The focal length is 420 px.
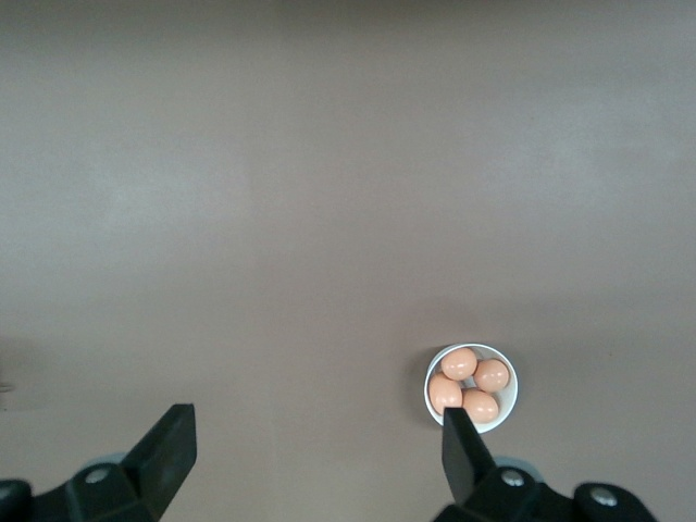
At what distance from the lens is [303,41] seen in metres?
0.54

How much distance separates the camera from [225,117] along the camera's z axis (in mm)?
547

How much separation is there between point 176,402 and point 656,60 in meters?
0.78

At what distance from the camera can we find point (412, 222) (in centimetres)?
55.7

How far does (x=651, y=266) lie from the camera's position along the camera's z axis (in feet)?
1.84

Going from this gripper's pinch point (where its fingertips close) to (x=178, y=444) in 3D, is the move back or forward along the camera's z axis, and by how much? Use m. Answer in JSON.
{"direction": "back", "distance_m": 0.028}

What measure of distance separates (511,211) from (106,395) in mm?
604

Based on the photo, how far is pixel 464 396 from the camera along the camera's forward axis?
0.53m

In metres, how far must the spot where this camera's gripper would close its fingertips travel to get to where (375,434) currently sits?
0.45

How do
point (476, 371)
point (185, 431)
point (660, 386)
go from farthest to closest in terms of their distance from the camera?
point (660, 386) > point (476, 371) > point (185, 431)

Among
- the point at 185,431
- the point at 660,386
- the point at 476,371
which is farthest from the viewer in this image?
the point at 660,386

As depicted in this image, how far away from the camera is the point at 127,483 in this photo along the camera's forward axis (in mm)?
107

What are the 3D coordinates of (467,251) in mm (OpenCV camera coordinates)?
(155, -15, 560)

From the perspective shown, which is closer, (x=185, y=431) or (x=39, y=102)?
(x=185, y=431)

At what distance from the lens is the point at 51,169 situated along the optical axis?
552 mm

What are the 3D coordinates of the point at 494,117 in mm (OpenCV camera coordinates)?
(188, -189, 547)

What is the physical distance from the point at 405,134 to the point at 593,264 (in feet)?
1.00

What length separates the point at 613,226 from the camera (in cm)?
55.7

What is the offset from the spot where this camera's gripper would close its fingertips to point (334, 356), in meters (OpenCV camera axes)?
(-0.011, 0.067, 0.406)

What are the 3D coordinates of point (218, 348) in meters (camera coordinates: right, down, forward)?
(-0.179, 0.116, 0.569)

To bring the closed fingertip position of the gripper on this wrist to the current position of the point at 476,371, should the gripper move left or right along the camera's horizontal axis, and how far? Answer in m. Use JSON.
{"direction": "right", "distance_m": 0.171}

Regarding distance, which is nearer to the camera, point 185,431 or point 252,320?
point 185,431

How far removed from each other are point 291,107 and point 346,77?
0.08 metres

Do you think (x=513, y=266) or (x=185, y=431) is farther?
(x=513, y=266)

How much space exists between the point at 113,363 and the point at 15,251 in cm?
19.8

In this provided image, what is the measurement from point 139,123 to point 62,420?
1.376ft

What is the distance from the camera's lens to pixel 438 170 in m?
0.55
